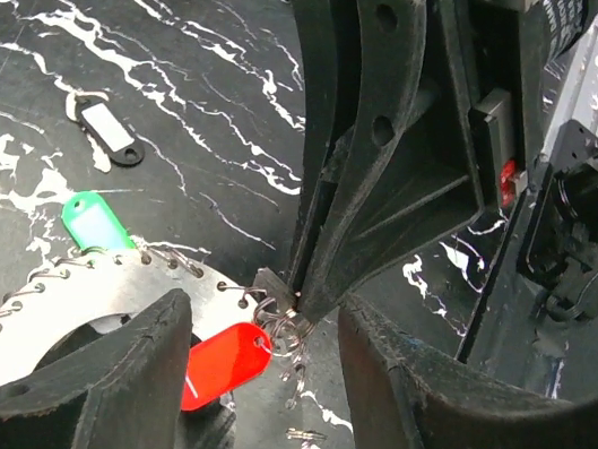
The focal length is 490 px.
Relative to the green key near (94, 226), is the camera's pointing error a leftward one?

no

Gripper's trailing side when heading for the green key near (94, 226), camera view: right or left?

right

